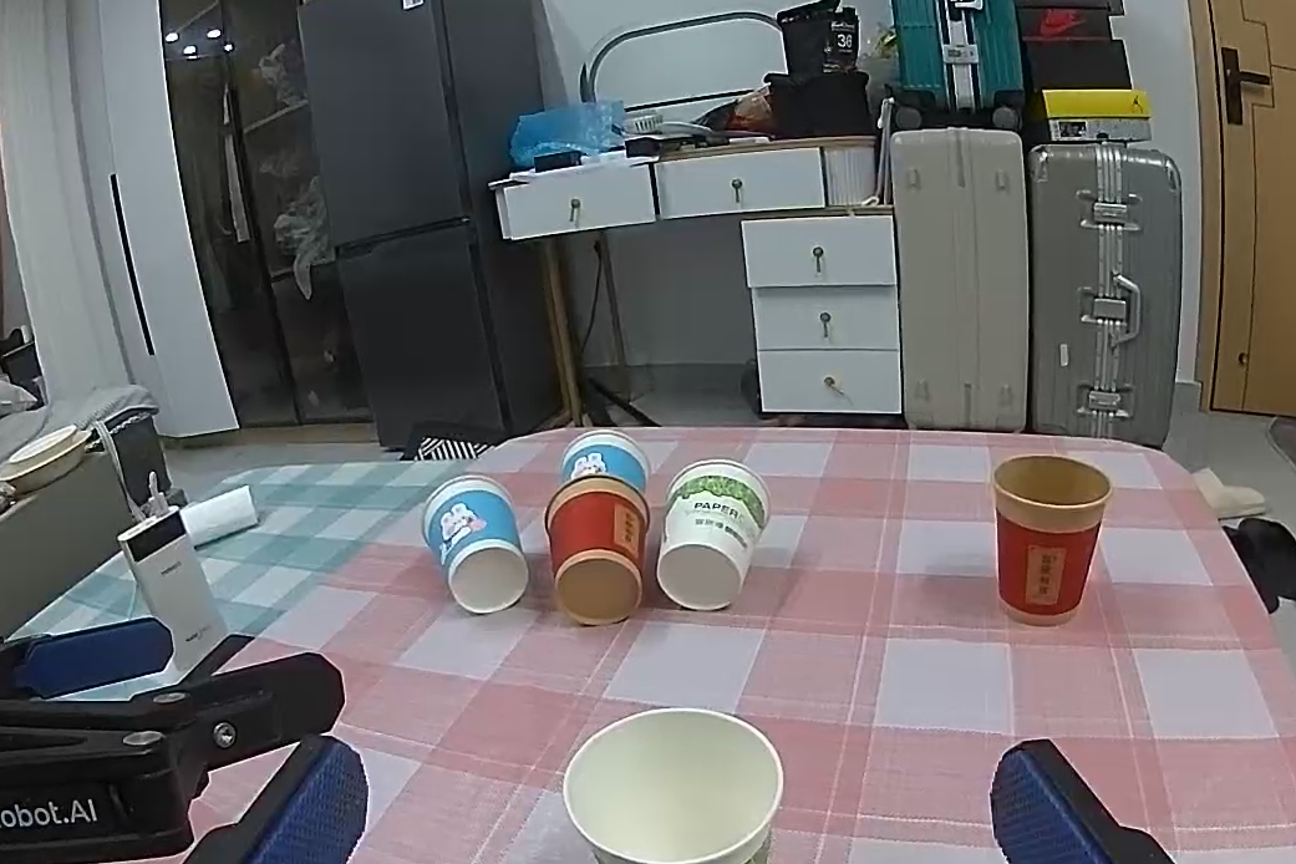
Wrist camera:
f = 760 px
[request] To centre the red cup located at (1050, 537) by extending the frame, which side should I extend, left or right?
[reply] right
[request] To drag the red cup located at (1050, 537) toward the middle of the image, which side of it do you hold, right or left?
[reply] left
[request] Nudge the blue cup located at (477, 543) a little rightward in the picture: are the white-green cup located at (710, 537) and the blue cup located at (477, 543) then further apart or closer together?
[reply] closer together
